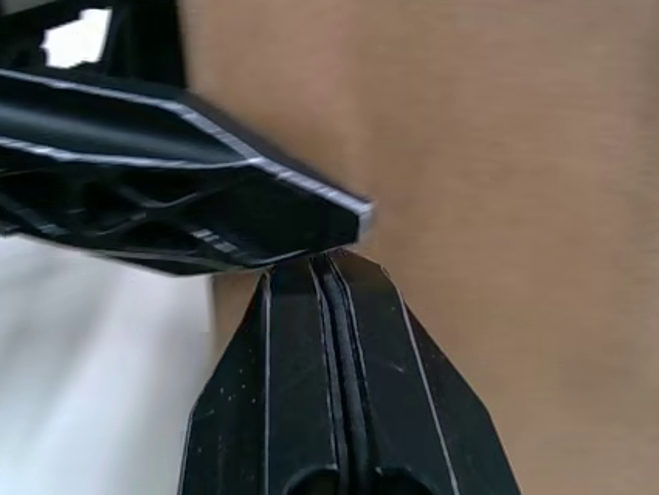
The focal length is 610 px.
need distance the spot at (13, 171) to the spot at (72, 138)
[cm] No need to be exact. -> 1
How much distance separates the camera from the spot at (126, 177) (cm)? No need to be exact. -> 9
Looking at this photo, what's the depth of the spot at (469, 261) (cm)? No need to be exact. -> 10
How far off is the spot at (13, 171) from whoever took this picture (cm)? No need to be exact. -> 9
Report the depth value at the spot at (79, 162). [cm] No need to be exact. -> 9
